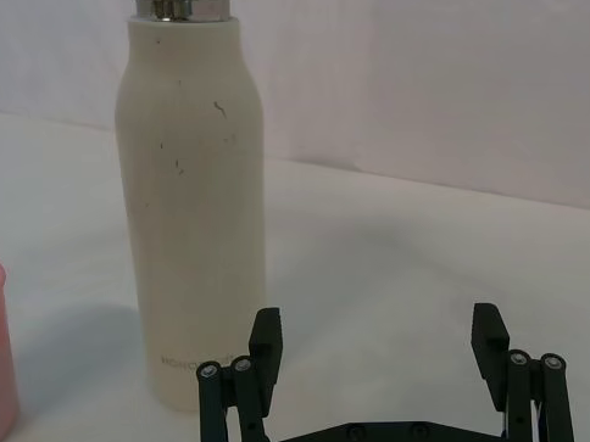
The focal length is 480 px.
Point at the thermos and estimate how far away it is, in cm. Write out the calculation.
Pixel: (193, 206)
Edge pixels: (123, 188), (262, 183)
Size in pixels = √((262 − 123)² + (188 − 183)²) = 139 px
Real size ≈ 6.3 cm
Depth = focal length × real size / size in pixels = 480 × 6.3 / 139 = 21.8 cm
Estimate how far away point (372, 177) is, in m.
0.579
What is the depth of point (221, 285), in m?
0.232
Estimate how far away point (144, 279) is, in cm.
23.5
